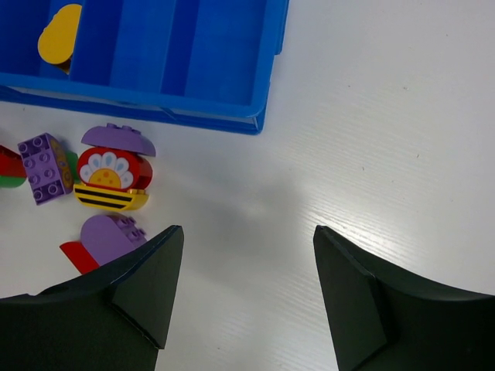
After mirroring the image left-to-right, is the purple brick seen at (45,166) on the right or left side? right
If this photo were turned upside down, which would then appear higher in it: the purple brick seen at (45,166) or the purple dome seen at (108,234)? the purple dome
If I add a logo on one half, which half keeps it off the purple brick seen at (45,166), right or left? right
